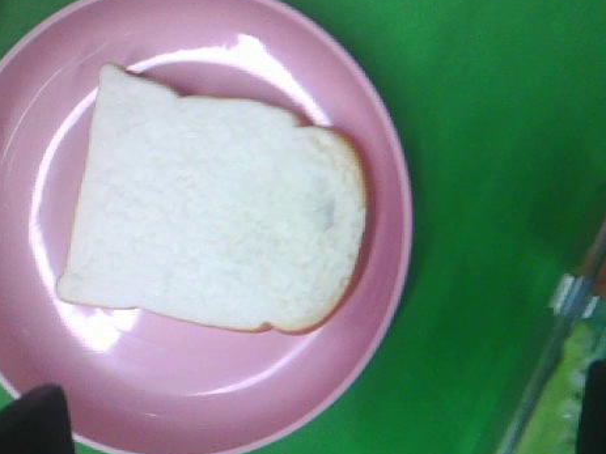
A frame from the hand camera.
Left or right: where is the bread slice relative to the jaws?
left

Suppose you drive the end effector forward by 7.8 centimetres. Would you still come up short of the bread slice?
yes

